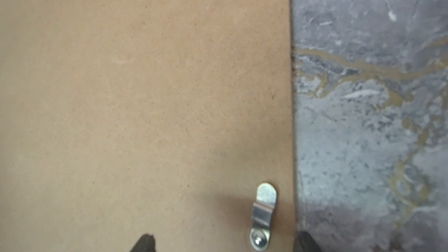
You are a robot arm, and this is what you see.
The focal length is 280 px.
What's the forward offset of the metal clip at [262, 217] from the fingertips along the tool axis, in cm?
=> 1.0 cm in the pointing direction.
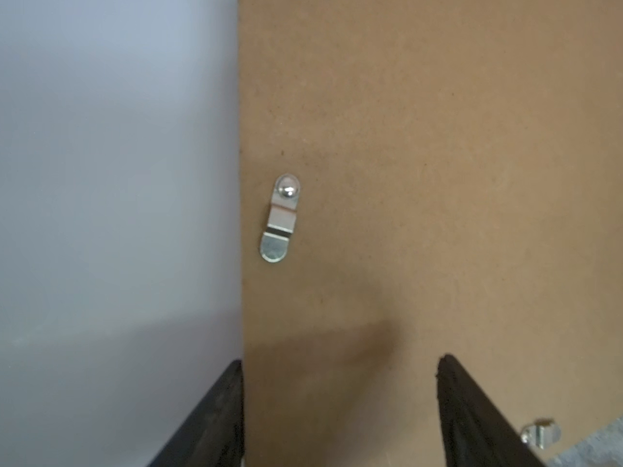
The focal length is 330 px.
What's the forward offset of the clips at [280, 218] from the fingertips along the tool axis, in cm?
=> 2.1 cm in the pointing direction.
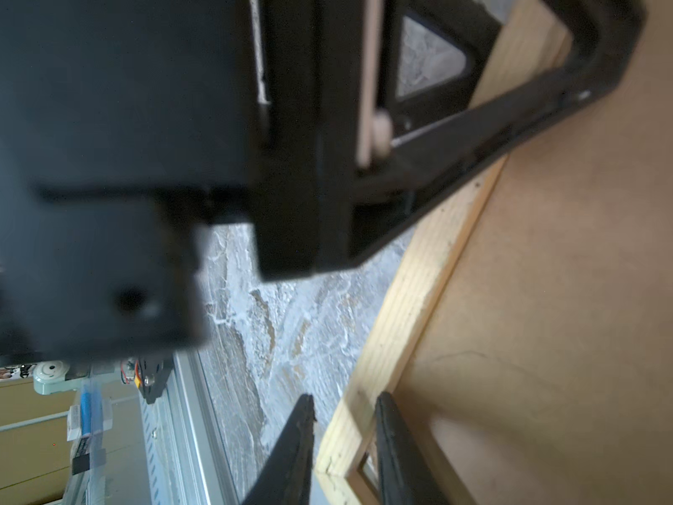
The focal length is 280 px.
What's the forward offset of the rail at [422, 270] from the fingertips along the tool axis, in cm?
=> 2.0 cm in the pointing direction.
